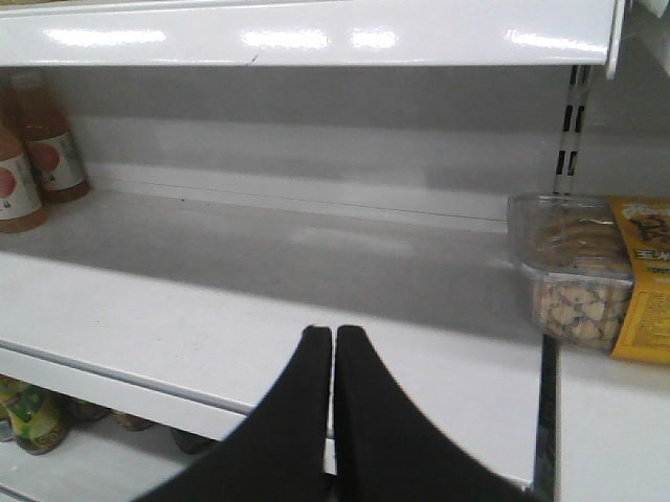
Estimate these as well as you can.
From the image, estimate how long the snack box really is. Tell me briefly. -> Best guess, 15.4 centimetres.
